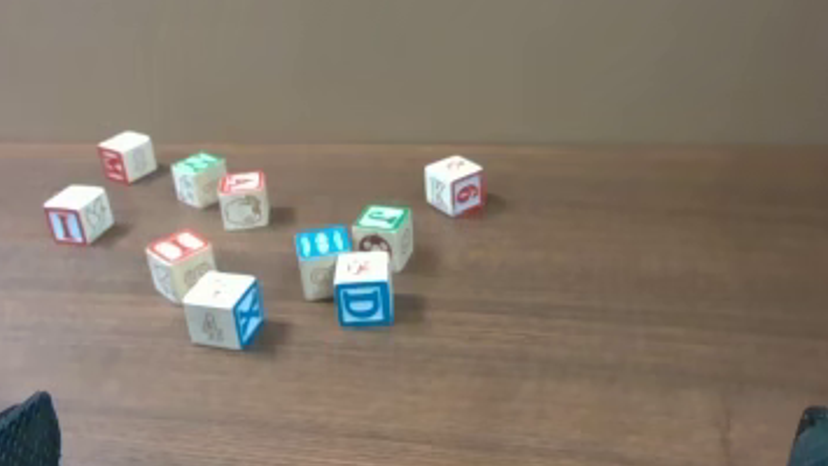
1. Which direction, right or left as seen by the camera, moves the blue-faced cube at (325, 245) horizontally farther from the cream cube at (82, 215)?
Right.
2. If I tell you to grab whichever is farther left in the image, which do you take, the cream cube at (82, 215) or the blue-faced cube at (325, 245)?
The cream cube.
